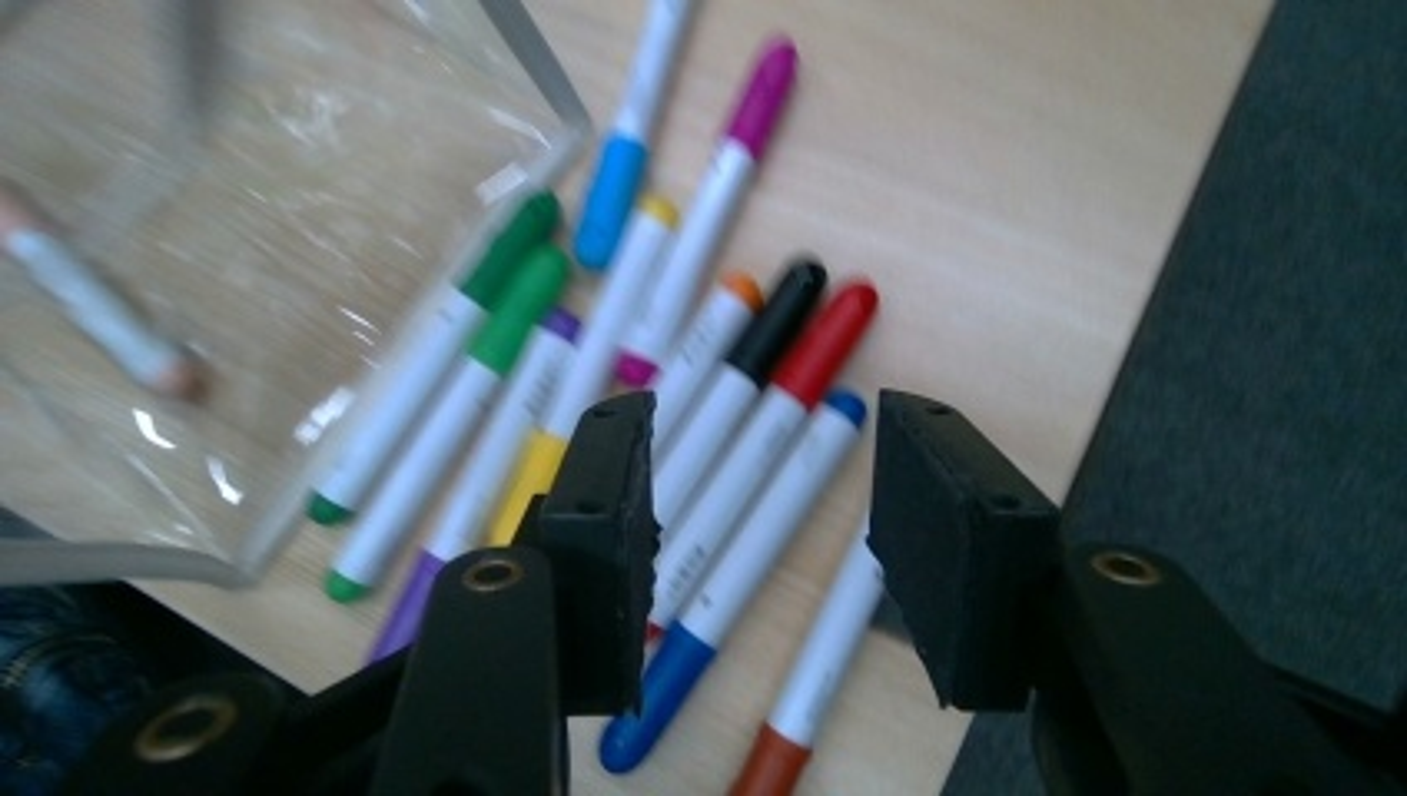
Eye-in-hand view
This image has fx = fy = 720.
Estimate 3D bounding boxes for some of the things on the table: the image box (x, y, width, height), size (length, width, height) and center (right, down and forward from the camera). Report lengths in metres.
- green marker: [325, 245, 246, 359]; [0.131, 0.017, 0.015]; [-0.082, 0.008, 0.240] m

